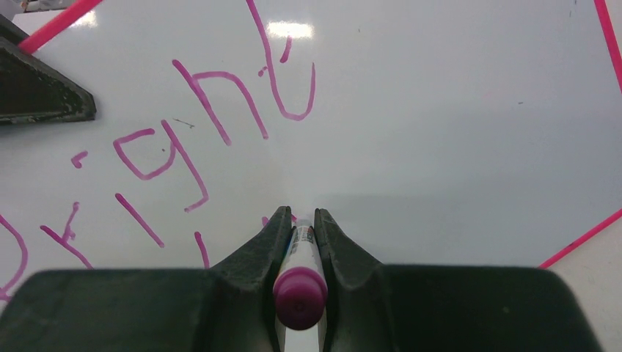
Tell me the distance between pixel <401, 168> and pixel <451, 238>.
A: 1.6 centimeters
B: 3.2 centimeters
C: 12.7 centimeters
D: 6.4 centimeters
D
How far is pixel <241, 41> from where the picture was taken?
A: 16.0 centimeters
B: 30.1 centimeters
A
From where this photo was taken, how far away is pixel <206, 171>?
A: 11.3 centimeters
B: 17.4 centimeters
B
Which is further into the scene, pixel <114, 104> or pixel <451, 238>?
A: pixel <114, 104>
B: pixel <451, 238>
B
